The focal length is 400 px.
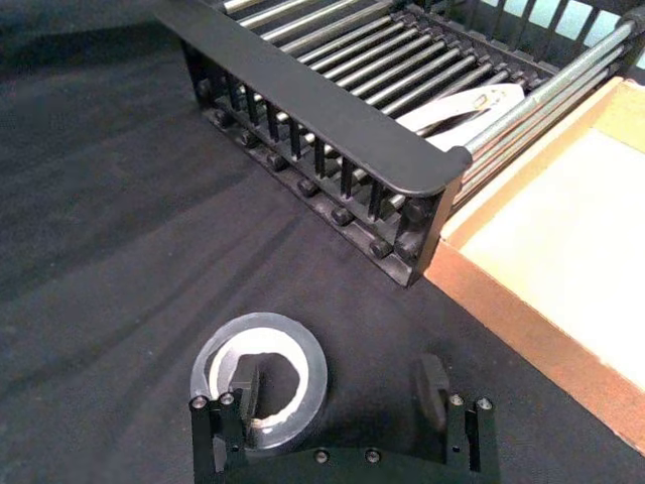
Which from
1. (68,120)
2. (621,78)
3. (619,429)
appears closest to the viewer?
(619,429)

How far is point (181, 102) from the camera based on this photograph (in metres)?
0.33

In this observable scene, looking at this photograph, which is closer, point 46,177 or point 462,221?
point 462,221

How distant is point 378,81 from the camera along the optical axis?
318mm

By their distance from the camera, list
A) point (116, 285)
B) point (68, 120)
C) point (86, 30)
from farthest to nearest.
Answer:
point (86, 30)
point (68, 120)
point (116, 285)

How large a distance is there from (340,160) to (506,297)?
0.471ft

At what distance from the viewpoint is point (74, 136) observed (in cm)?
30.1

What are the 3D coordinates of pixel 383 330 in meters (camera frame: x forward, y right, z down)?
(0.208, 0.031, 0.043)

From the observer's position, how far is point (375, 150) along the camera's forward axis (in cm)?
16.0

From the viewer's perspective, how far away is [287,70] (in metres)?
0.20

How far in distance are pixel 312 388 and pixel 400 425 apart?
0.157ft

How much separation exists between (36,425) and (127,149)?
191 millimetres

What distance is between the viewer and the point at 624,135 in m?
0.29

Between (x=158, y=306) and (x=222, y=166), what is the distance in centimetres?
11.1

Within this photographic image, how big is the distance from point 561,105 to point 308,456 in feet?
0.79

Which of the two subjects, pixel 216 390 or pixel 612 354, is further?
pixel 612 354

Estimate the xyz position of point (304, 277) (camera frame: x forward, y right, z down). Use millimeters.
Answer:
(227, -12, 17)

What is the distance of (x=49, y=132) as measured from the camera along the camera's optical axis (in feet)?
1.00

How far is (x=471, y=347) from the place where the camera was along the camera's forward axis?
0.20 meters

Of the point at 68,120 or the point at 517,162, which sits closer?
the point at 517,162

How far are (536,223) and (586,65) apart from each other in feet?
0.30

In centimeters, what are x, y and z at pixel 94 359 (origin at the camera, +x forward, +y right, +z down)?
(20.0, -11.7, 5.7)

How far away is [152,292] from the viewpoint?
0.22 metres
